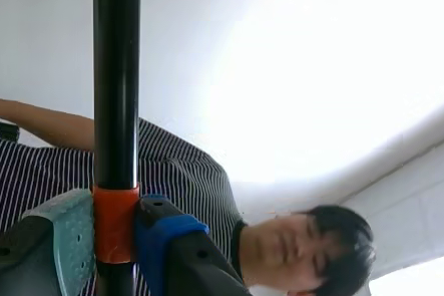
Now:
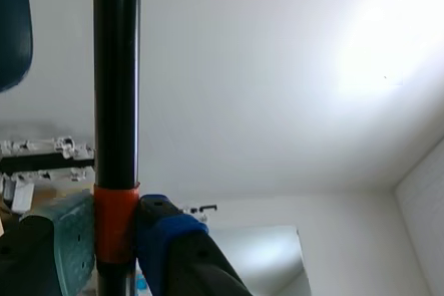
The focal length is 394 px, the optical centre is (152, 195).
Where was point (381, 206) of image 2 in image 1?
hidden
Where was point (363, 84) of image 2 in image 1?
[285, 137]
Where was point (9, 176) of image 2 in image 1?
out of view
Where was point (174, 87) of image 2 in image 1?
hidden
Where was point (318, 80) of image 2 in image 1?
[247, 120]
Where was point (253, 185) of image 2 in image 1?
hidden
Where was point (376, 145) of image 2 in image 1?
[278, 196]
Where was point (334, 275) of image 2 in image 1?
out of view
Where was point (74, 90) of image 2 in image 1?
out of view
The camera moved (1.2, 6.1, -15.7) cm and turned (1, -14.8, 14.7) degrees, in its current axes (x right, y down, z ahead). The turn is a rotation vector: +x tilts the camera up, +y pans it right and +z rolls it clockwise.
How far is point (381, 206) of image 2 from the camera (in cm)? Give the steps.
Same point in image 1: hidden, so can't triangulate
Depth by eye ≈ 264.9 cm
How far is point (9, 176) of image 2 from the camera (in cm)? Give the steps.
Same point in image 1: out of view, so can't triangulate
Depth by eye ≈ 201.8 cm
